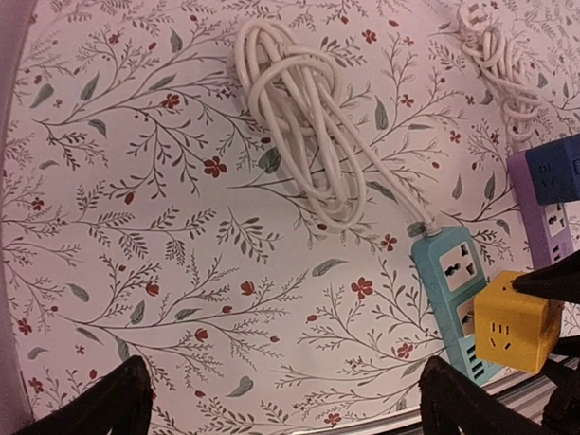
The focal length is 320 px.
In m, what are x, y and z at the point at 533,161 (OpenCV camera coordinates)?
(0.246, -0.055, 0.260)

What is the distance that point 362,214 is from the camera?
277 mm

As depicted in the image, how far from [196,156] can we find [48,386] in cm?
27.5

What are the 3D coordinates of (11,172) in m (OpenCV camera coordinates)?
(-0.282, -0.045, 0.241)

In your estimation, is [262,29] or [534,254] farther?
[534,254]

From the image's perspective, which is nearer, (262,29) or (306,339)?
(262,29)

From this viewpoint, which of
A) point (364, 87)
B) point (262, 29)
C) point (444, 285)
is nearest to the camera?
point (262, 29)

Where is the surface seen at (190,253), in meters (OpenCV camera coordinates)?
(-0.082, 0.030, 0.258)

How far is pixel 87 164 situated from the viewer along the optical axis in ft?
0.828

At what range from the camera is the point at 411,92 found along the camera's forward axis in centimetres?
29.2

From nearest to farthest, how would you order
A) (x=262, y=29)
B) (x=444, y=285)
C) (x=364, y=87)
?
(x=262, y=29), (x=444, y=285), (x=364, y=87)

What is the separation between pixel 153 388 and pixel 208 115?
0.249 m

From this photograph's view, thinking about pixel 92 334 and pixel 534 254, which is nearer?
pixel 92 334

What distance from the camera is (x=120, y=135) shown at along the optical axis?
258mm

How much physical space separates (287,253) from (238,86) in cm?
15.4

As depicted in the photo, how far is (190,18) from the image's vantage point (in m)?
0.273

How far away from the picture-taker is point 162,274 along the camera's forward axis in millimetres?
254

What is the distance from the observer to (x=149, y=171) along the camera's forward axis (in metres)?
0.259

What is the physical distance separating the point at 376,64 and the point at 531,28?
303 millimetres

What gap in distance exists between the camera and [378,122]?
285 mm

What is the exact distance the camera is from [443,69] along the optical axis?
11.81 inches

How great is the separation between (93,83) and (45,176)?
10.2 centimetres

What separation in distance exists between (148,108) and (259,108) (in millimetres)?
109
